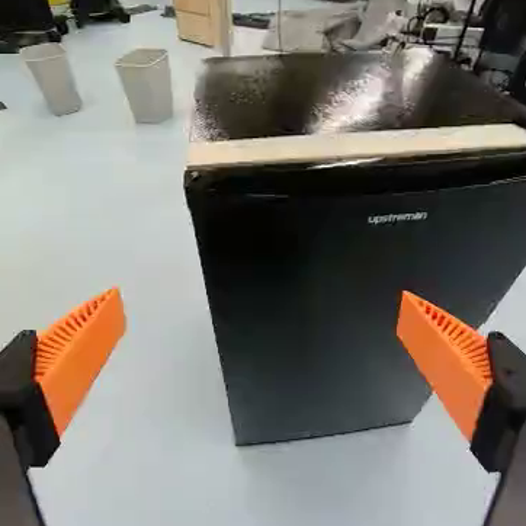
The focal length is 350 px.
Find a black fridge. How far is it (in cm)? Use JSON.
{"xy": [353, 179], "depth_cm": 37.6}
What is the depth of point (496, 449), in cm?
10.9
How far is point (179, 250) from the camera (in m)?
1.390
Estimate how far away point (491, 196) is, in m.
0.403
